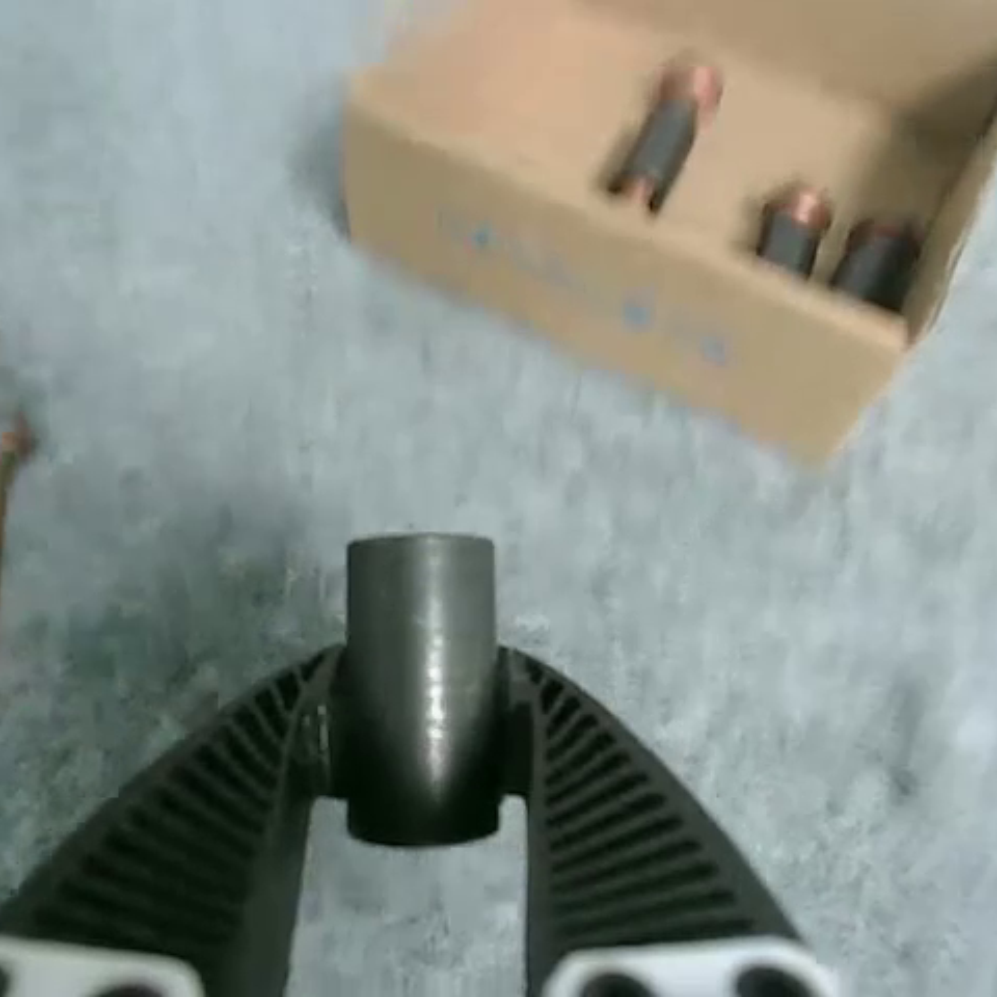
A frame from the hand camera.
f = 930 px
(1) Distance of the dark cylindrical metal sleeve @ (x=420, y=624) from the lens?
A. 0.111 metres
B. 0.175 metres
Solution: A
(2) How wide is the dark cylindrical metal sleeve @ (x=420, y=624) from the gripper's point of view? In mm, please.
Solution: 19 millimetres
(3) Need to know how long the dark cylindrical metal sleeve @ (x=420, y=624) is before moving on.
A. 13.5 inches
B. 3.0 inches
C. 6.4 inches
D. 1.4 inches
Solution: D
